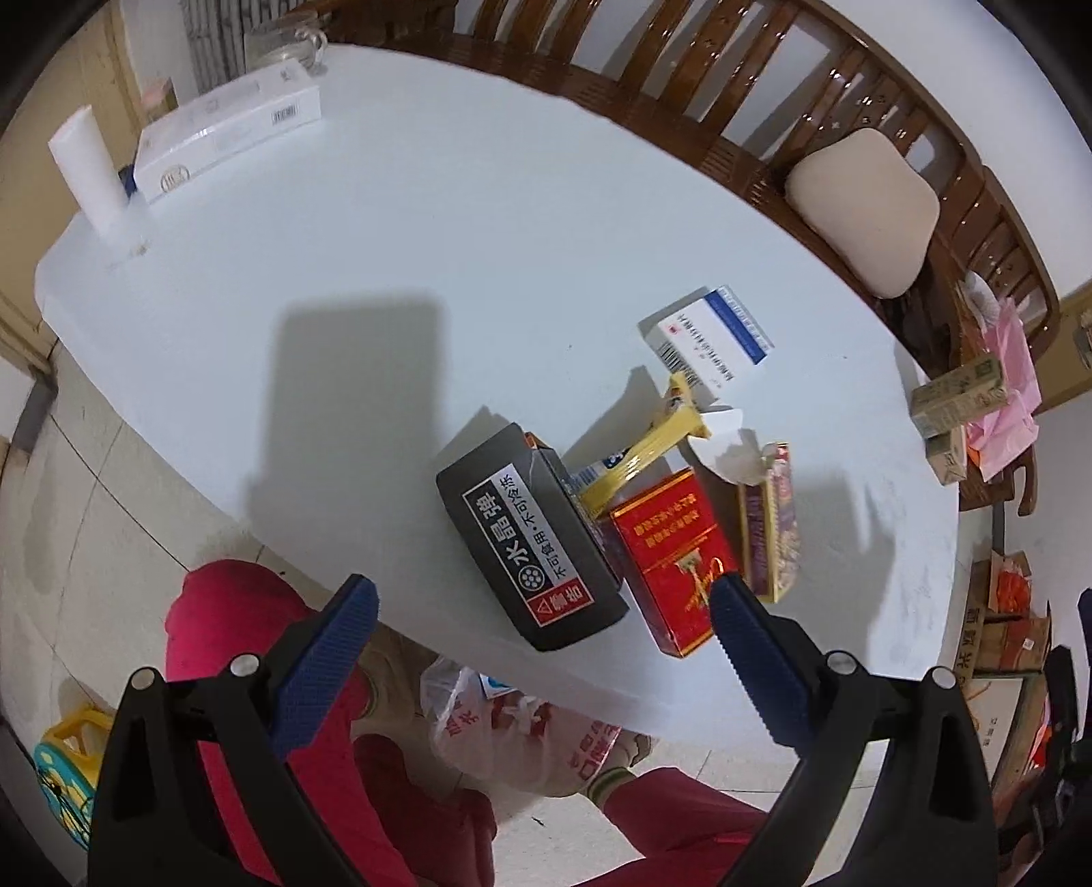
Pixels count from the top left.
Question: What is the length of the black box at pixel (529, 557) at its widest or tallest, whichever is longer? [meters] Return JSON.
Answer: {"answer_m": 0.097}

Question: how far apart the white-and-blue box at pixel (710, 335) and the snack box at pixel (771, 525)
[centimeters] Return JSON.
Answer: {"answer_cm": 13.0}

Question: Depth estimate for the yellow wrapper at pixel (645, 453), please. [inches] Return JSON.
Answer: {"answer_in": 7.6}

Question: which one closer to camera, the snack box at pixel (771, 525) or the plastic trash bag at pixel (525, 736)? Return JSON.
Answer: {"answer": "snack box"}

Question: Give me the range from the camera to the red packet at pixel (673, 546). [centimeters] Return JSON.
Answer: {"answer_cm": 20.3}

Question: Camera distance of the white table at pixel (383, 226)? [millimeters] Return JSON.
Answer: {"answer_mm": 238}

